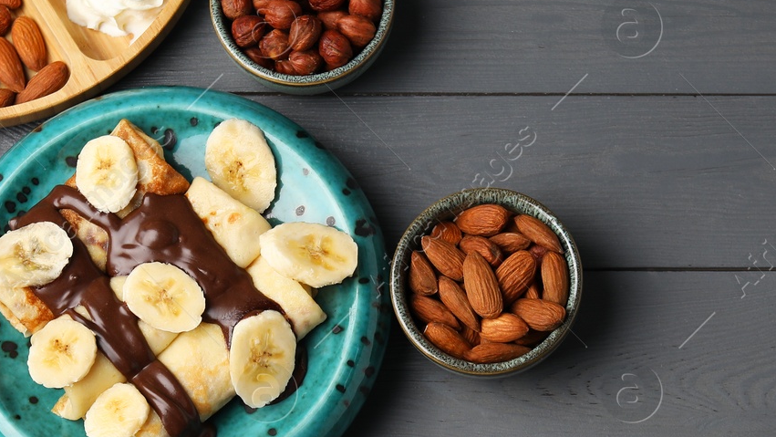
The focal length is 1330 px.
The estimated width of the ceramic bowl of almonds at (486, 281) is 0.086 m.
